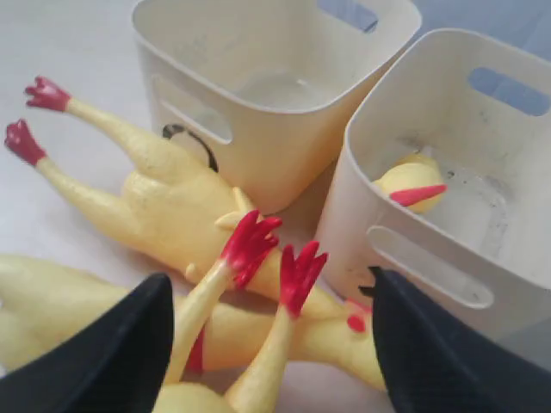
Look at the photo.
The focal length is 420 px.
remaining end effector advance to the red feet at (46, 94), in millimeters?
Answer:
228
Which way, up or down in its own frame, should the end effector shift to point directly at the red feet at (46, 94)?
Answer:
up
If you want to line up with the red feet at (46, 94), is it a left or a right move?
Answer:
left
